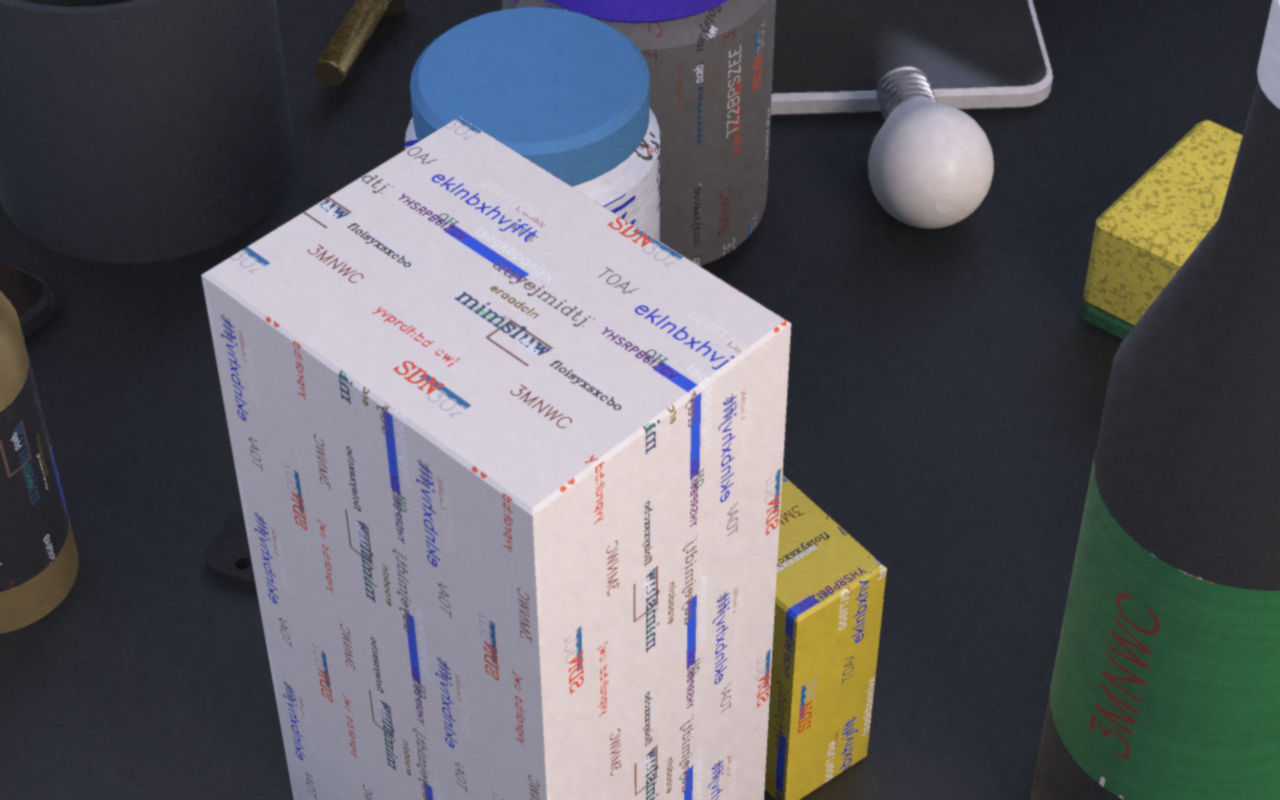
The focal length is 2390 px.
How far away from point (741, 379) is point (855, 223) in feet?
0.94

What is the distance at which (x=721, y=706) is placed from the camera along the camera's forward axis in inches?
19.65

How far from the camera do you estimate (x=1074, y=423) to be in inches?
25.72

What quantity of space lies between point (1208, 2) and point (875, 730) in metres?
0.33

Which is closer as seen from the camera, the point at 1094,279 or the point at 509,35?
the point at 509,35

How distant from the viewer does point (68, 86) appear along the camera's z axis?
656mm

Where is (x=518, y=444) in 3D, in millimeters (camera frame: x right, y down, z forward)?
(-21, 8, 415)

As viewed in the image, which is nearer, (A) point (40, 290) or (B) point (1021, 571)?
(B) point (1021, 571)

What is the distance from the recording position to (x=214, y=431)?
652 mm

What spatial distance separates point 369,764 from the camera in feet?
1.70

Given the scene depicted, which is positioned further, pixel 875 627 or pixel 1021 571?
pixel 1021 571

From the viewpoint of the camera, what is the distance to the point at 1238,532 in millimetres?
449

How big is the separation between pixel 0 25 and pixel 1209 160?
337mm

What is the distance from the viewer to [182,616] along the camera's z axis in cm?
60.5

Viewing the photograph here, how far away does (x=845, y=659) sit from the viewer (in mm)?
537

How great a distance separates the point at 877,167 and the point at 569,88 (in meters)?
0.15

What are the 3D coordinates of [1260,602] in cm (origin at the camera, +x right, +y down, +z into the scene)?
(12.0, 3.9, 46.1)
